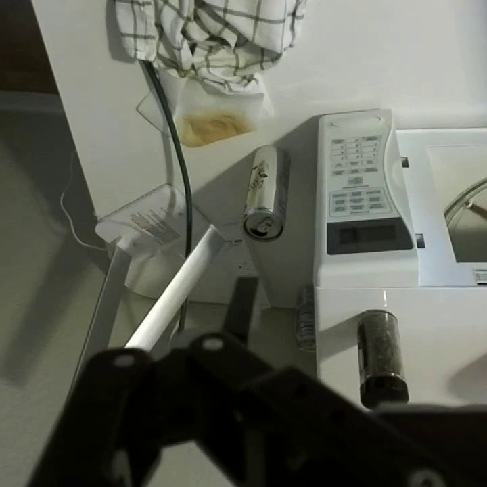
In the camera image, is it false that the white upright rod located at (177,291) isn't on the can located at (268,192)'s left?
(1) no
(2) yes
2
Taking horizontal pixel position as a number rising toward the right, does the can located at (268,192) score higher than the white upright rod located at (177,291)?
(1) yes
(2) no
1
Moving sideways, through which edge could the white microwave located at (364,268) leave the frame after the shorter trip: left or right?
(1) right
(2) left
1
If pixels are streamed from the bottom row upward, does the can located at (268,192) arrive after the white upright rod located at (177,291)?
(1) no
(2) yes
2
